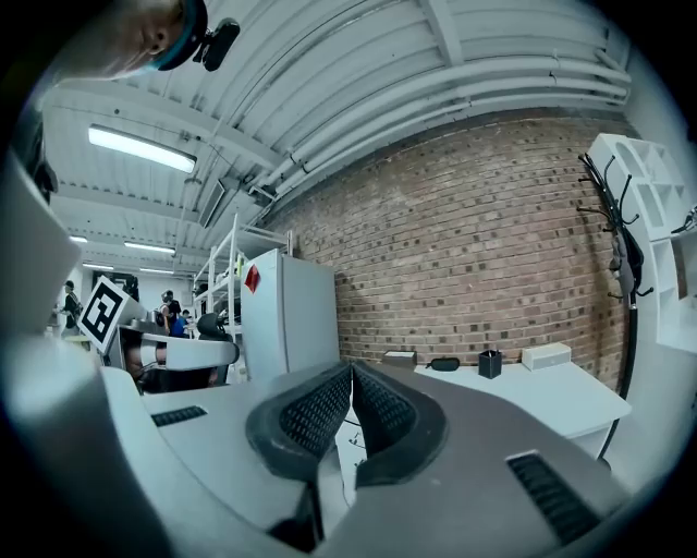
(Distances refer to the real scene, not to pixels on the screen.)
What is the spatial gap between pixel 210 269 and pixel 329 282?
156.5cm

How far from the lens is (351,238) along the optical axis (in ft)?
4.417

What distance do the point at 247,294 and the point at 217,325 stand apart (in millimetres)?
323

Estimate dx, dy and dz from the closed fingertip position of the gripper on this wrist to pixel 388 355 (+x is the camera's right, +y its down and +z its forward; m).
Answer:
(0.235, 0.442, 0.873)

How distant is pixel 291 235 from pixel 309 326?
1060 millimetres

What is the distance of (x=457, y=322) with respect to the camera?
2.874 feet

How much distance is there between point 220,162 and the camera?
1.406m

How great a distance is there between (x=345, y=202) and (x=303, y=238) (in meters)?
0.594

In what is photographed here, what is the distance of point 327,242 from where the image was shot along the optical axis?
1.485 metres

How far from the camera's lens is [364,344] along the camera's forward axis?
3.919ft

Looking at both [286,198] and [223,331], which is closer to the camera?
[223,331]

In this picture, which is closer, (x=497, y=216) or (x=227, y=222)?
(x=497, y=216)

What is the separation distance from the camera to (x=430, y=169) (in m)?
1.027

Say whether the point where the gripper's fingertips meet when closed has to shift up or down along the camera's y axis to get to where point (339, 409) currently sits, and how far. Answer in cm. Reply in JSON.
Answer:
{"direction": "down", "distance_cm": 3.1}

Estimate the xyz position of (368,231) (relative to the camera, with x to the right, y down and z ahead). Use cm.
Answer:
(12.7, -36.8, 126.5)

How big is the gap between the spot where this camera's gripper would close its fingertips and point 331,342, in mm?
1150

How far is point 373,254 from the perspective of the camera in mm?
1228

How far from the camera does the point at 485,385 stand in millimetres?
554

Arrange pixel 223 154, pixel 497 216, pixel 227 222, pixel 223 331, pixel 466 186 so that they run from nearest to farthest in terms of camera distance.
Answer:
pixel 497 216 < pixel 466 186 < pixel 223 331 < pixel 223 154 < pixel 227 222

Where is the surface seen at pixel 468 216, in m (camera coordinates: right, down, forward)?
(0.739, -0.393, 0.883)

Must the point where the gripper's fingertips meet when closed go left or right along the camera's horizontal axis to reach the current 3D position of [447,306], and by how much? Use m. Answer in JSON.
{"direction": "right", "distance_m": 0.587}

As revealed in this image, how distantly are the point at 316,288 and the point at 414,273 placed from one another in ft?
2.209

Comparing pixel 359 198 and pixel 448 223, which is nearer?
pixel 448 223

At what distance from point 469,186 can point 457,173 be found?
135mm

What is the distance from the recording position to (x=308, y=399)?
69 millimetres

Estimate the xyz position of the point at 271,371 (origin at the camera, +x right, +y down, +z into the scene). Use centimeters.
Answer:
(-47.3, 54.5, 83.3)

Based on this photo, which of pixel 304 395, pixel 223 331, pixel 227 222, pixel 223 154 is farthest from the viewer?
pixel 227 222
